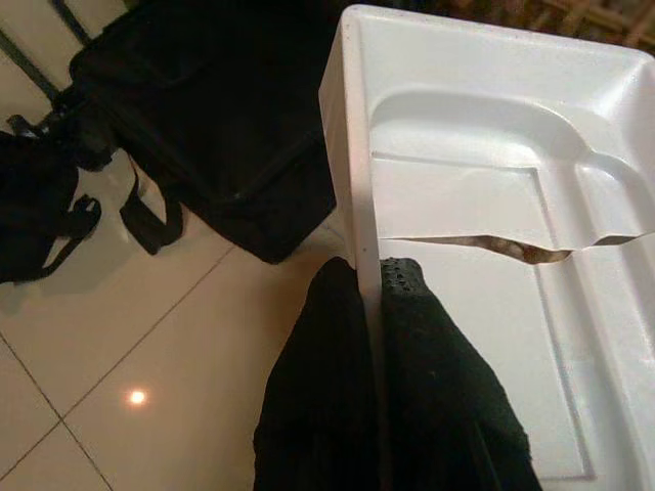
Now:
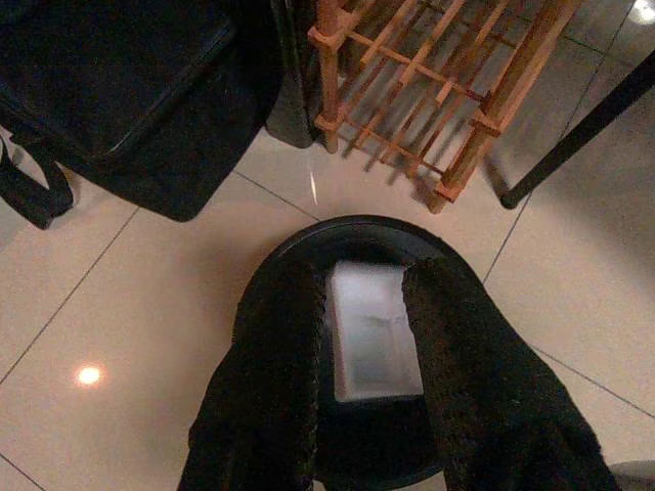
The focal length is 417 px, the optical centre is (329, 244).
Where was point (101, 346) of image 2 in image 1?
[185, 366]
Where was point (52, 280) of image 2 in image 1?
[152, 301]
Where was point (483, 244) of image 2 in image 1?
hidden
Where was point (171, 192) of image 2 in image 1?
[269, 236]
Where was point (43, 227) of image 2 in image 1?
[153, 253]
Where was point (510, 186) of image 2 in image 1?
hidden
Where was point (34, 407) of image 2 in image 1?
[120, 413]
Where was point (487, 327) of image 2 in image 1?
on the gripper
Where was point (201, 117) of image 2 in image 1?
[308, 174]
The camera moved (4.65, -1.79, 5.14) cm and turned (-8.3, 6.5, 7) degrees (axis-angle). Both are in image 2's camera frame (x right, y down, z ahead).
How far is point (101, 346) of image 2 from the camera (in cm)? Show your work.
Same point in image 1: (185, 366)
Lens distortion: small
With the camera's turn undone = (185, 366) rotated by (8.3, -6.5, -7) degrees = (149, 326)
Shift in x = 149 - 101 = 48 px
Pixels from centre = 149 - 329 = -180 px
Depth = (focal length * move right - pixels from centre * move ahead) / shift = (417 * 4.65 - (-180) * 5.14) / 48 = (1939.05 - (-925.2)) / 48 = 2864.25 / 48 = 59.7 cm
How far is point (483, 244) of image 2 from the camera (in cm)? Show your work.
Same point in image 1: hidden, so can't triangulate
Depth ≈ 63.2 cm
